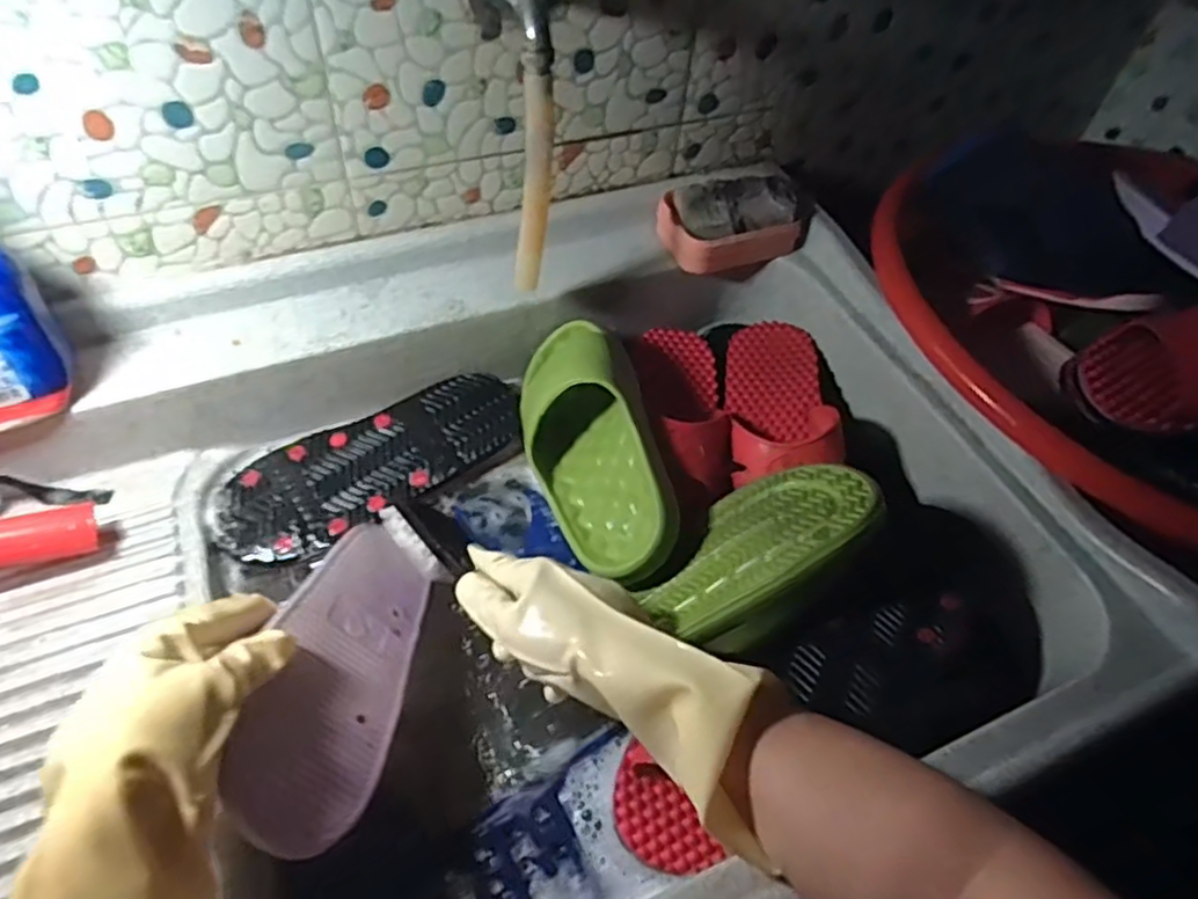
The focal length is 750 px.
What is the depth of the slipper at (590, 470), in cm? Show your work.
Edge pixels: (555, 330), (641, 585)
Real size across the view ~ 21.2 cm
Apparent size = sqrt((641 - 555)**2 + (585 - 330)**2) = 269 px
Depth = focal length * real size / apparent size = 750 * 21.2 / 269 = 59.1 cm
